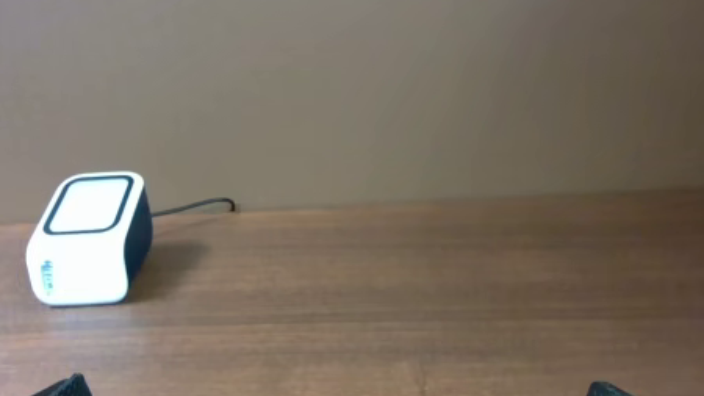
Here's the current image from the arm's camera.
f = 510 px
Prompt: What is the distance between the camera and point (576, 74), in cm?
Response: About 59.2 centimetres.

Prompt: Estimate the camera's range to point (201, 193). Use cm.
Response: Its depth is about 63.3 centimetres.

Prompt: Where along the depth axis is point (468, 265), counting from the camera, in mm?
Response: Approximately 500 millimetres.

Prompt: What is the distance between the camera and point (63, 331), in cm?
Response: 42.4 centimetres, roughly.

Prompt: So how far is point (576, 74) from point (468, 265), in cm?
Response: The distance is about 26.8 centimetres.

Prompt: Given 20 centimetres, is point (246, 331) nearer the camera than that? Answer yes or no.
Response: no

